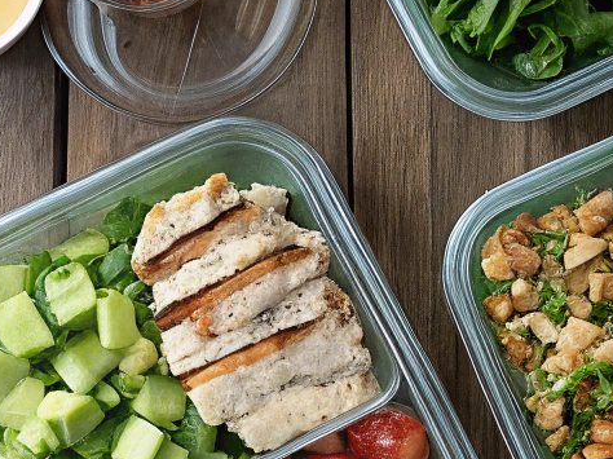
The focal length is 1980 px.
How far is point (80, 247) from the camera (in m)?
0.761
